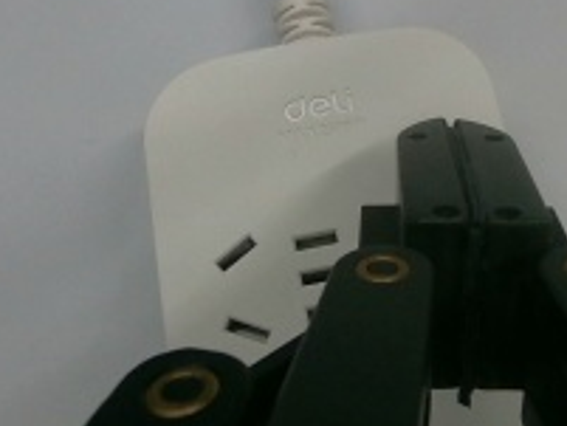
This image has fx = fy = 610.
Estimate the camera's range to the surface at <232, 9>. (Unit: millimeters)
165 mm
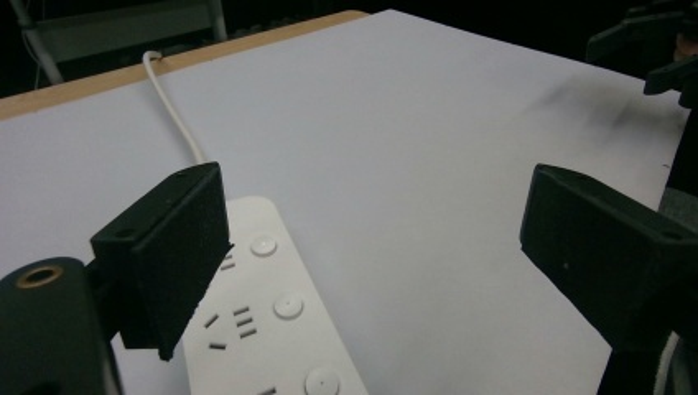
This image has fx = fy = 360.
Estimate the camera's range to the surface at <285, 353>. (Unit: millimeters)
164 mm
